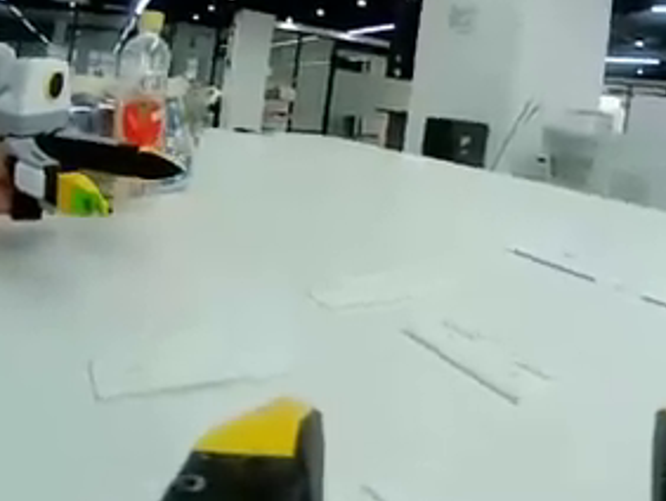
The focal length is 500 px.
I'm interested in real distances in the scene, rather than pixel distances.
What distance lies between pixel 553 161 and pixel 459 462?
255.7cm

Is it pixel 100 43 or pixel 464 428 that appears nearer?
pixel 464 428

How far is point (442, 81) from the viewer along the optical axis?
3136 mm

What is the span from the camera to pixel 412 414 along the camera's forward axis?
233mm

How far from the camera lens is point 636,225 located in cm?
72.2

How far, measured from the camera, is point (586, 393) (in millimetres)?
245

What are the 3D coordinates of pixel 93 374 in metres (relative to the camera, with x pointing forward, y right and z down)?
(0.237, -0.130, 0.067)

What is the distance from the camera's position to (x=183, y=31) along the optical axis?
18.315 feet

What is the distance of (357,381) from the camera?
0.862 feet

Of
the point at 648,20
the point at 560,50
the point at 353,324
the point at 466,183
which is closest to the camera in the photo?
the point at 353,324

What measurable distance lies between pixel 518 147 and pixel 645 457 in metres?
2.842

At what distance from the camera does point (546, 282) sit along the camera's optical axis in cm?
43.2

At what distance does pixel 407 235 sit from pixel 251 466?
19.74 inches

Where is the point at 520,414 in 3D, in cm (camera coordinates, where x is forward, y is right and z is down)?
(23.0, 8.9, 8.6)

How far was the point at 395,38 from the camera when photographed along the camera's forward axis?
183.63 inches

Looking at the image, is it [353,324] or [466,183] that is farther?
[466,183]

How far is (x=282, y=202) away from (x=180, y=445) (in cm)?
51.4

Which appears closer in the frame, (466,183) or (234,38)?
(466,183)

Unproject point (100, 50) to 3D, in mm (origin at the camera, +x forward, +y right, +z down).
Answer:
(5717, -3248, -2378)

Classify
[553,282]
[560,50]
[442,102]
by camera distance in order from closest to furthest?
[553,282] → [560,50] → [442,102]

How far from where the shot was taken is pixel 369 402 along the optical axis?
24.4 cm

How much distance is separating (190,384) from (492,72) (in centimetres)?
297.2

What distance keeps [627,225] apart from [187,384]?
73.5 centimetres
